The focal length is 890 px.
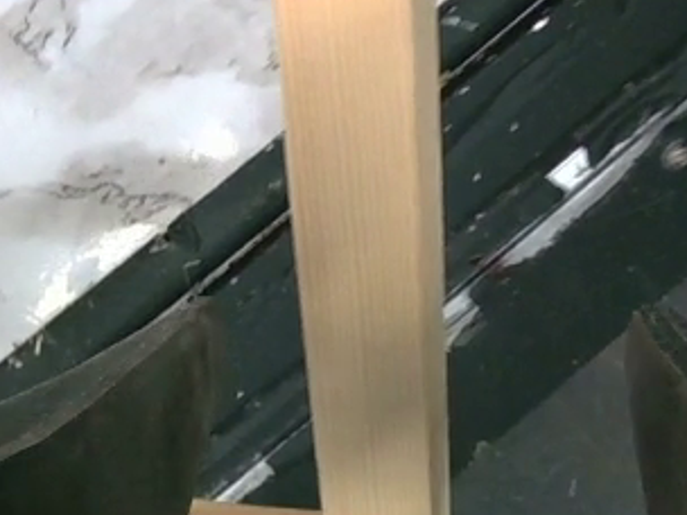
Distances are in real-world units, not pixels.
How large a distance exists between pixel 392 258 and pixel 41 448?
68 millimetres

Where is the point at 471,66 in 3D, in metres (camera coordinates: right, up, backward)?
(0.044, 0.066, -0.301)

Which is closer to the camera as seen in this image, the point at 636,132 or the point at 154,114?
the point at 154,114

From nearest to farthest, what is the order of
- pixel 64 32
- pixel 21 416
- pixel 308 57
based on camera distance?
pixel 21 416, pixel 308 57, pixel 64 32

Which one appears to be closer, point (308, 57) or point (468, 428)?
point (308, 57)

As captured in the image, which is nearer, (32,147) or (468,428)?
(32,147)

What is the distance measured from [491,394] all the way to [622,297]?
6.4cm

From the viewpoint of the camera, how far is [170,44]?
0.28 metres

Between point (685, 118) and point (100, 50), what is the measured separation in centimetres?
20.4

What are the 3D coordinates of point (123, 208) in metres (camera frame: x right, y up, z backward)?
(-0.070, 0.016, -0.297)

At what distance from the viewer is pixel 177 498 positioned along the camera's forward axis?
0.432 feet

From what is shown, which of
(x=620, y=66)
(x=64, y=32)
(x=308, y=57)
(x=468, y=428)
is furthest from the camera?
(x=468, y=428)

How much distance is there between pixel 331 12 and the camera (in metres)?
0.13

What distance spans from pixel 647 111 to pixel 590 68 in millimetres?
29

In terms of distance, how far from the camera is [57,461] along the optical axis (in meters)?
0.09

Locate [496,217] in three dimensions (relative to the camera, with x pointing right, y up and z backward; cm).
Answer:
(5.6, 1.5, -32.1)

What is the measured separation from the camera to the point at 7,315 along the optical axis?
303mm

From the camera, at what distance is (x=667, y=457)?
0.12m

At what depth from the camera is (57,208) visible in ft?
0.96

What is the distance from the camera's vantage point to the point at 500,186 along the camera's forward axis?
12.49 inches

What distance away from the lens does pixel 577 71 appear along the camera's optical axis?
306 mm

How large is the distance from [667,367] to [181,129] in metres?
0.20

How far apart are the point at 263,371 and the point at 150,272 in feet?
0.18
